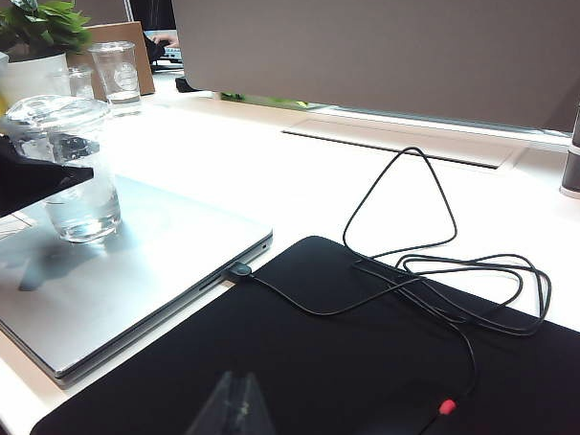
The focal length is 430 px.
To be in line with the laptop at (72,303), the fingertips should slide 17 centimetres to the left.
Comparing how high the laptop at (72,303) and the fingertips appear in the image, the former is higher.
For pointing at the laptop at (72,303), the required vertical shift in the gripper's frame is down.
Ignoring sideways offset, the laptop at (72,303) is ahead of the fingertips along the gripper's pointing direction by 20 centimetres.
